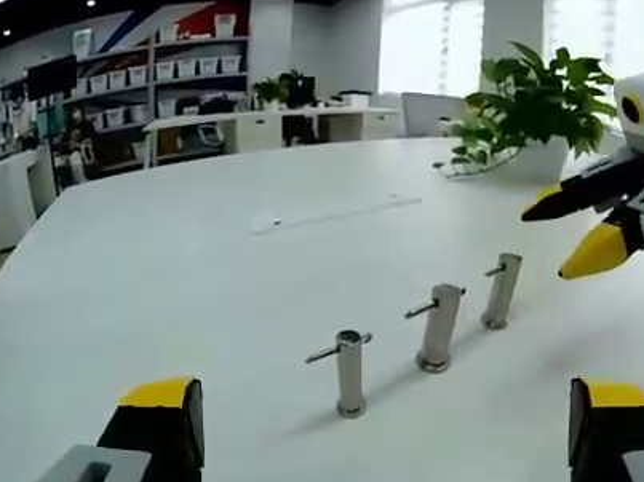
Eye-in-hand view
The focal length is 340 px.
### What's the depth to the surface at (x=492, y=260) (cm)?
36.2 cm from the camera.

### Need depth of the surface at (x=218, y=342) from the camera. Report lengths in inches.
It's 10.2 in away.

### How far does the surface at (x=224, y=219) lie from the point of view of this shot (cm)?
50.2 cm from the camera.

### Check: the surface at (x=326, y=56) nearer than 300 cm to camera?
No.

